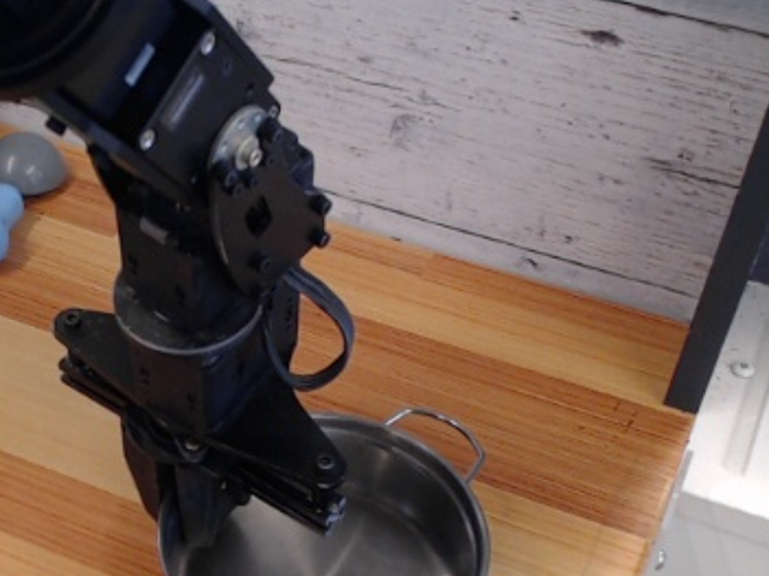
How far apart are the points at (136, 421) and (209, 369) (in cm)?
5.4
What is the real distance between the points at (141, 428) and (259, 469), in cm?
3.8
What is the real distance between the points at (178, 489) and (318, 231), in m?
0.129
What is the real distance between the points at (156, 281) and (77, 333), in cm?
7.1
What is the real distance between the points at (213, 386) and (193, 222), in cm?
5.6
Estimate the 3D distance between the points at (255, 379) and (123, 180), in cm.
8.0
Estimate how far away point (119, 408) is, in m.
0.405
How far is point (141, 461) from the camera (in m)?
0.411
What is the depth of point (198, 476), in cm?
39.4
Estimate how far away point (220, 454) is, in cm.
39.4
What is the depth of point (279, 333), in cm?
38.5
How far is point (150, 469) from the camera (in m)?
0.413
